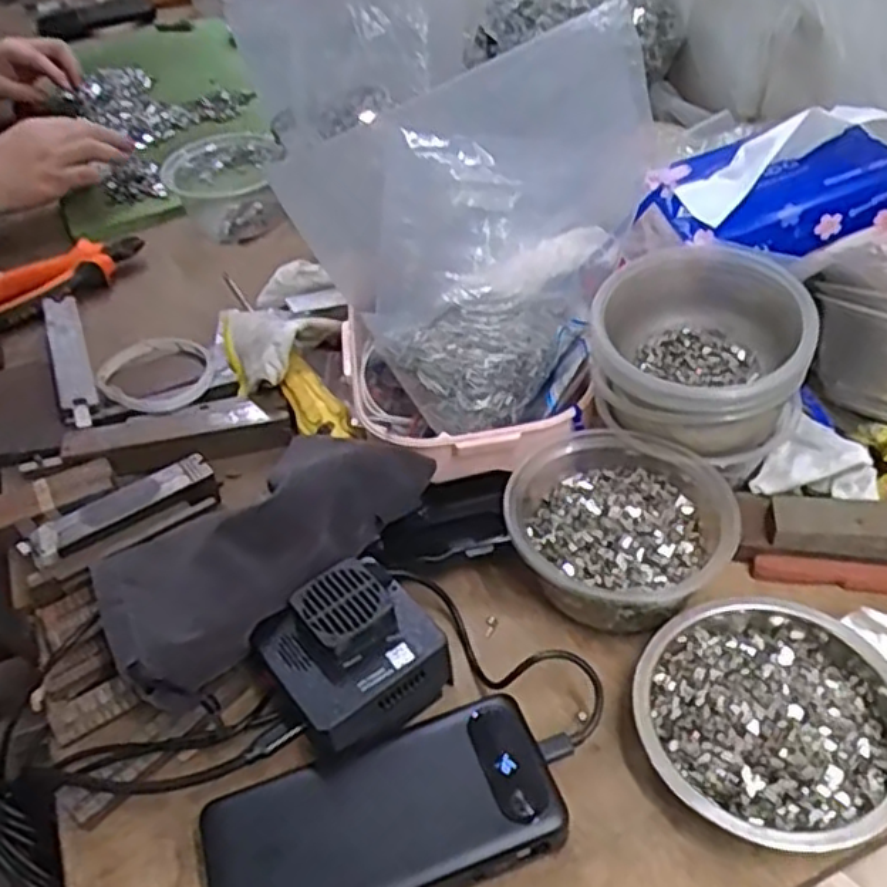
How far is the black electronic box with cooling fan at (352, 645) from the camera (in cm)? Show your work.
Opposite edges: (312, 579), (402, 727)
Actual size ≈ 8.7 cm
Size in the image = sqrt((402 - 312)^2 + (727 - 579)^2) = 173 px
Focal length ≈ 860 px
Distance from the camera = focal length * actual size / size in the image = 860 * 8.7 / 173 = 43.2 cm
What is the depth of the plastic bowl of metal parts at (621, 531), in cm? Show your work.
Opposite edges: (504, 523), (741, 523)
Actual size ≈ 13.0 cm
Size in the image = 741 - 504 = 237 px
Distance from the camera = focal length * actual size / size in the image = 860 * 13.0 / 237 = 47.2 cm
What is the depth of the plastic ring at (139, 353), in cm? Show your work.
Opposite edges: (95, 376), (214, 375)
Actual size ≈ 8.8 cm
Size in the image = sqrt((214 - 95)^2 + (376 - 375)^2) = 119 px
Distance from the camera = focal length * actual size / size in the image = 860 * 8.8 / 119 = 63.6 cm
